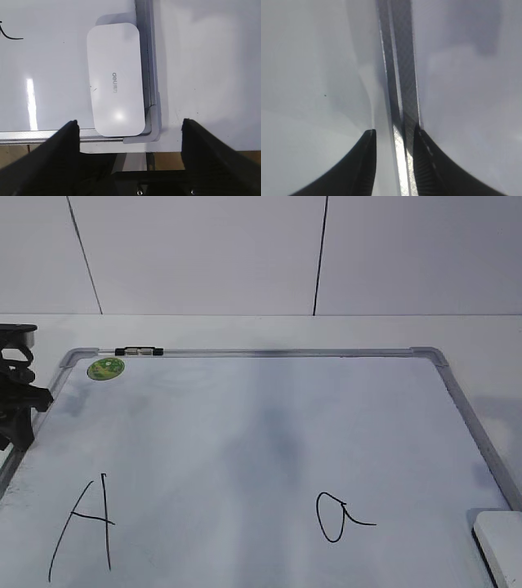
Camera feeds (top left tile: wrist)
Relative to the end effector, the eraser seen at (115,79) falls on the left.
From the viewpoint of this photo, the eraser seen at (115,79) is 0.223 meters away.
